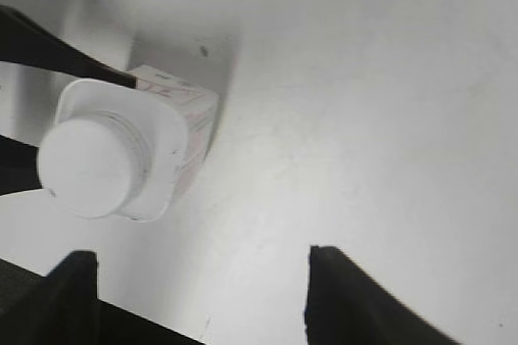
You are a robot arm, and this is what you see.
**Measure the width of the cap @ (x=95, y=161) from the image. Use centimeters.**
Around 3.9cm.

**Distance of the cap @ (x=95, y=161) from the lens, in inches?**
Around 7.3in.

